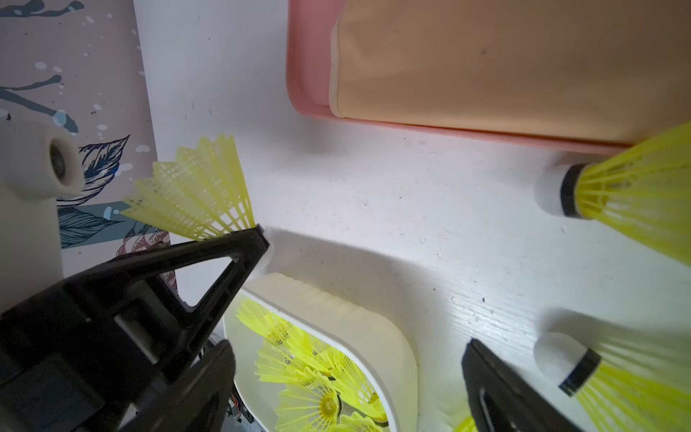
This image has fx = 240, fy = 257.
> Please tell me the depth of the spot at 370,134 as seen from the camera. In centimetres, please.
Around 20.2 centimetres.
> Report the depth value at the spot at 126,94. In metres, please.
Somewhere near 0.535 metres.
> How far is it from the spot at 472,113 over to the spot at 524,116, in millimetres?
About 26 millimetres.
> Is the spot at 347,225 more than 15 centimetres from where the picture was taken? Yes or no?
yes
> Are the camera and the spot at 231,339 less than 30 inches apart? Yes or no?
yes
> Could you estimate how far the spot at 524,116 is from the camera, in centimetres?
13.3 centimetres or so.
